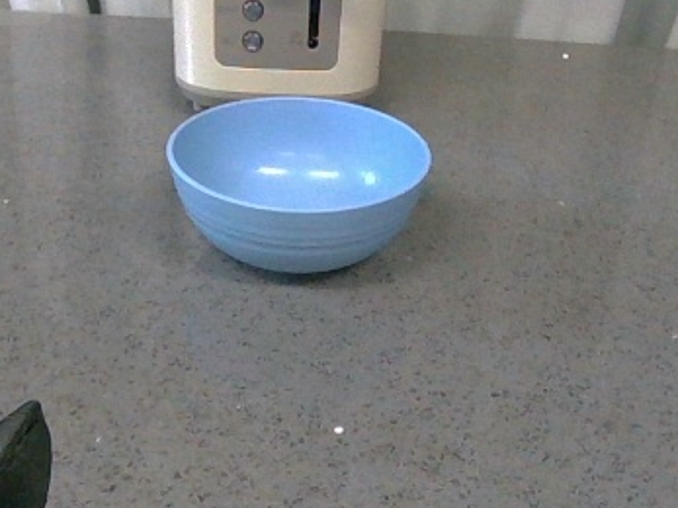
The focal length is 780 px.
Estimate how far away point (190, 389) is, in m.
0.326
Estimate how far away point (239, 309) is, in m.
0.375
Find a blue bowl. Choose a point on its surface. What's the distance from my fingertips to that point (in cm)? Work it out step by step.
Where the fingertips would meet: at (362, 431), depth ≈ 10.2 cm
Blue bowl: at (292, 182), depth ≈ 46.5 cm
Forward = object depth - fingertip depth = 46.5 - 10.2 = 36.3 cm
Right of the fingertips ≈ -1.0 cm
Down from the fingertips ≈ -7.2 cm
Total distance = √(forward² + right² + down²) = √(36.3² + (-1.0)² + (-7.2)²) = 37.0 cm
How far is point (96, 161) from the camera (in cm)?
50.8
